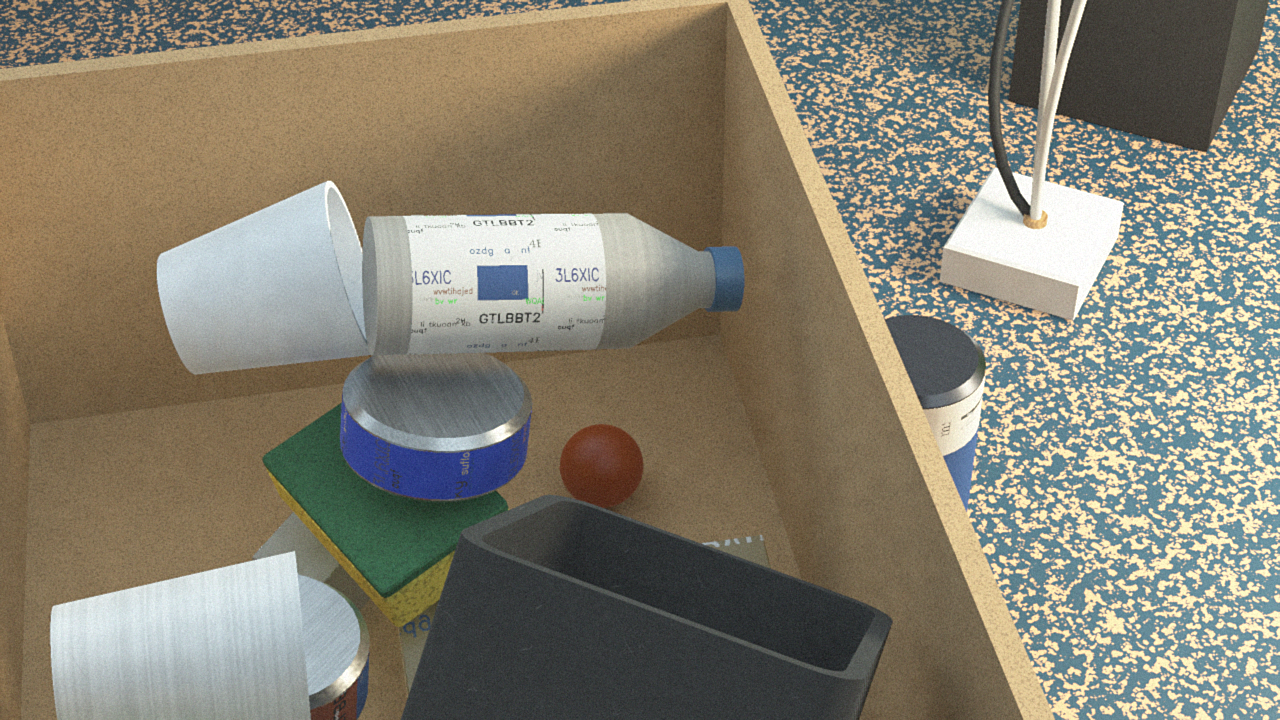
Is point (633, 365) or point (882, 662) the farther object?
point (633, 365)

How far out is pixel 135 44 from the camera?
1.445 m

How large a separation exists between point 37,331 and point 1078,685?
0.556 meters

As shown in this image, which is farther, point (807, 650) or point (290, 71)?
point (290, 71)

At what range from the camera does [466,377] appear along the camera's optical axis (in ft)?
3.207

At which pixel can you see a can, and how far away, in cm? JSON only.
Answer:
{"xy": [435, 425], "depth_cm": 94.3}

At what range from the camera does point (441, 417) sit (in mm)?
948

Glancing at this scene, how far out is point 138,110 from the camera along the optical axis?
1.046 metres

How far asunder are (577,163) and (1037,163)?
265 mm

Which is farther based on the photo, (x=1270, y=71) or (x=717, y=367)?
(x=1270, y=71)

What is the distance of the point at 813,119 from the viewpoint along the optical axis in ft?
4.507

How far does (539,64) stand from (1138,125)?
45.8 cm

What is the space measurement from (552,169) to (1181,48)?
1.403 feet

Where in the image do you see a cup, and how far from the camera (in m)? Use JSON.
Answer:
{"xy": [186, 648], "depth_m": 0.806}

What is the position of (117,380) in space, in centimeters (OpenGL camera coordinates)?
(-27.9, -1.1, -115.2)

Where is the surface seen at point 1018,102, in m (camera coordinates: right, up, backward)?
(0.242, 0.165, -1.382)

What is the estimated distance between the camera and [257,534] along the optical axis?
109.7 cm

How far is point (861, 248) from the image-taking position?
127.4cm

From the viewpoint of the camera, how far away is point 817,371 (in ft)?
3.196
